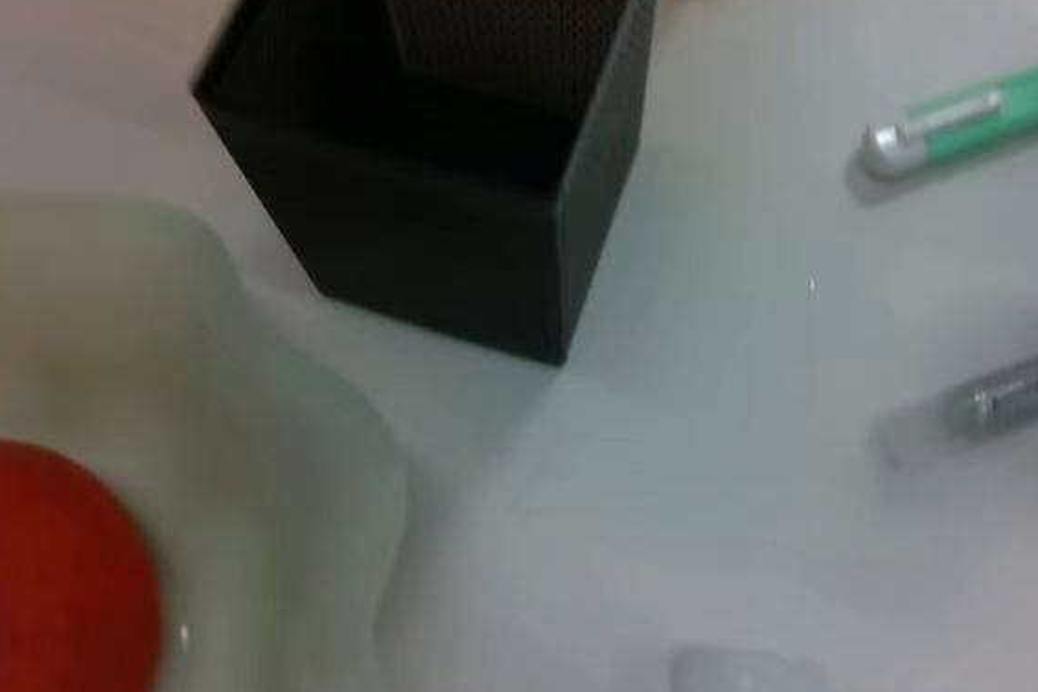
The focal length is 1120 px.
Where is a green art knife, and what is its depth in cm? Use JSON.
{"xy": [959, 124], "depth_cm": 30.3}
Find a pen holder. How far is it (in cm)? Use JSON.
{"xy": [420, 87], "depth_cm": 32.6}
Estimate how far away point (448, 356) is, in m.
0.30
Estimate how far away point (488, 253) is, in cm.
23.2
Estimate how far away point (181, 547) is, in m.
0.28
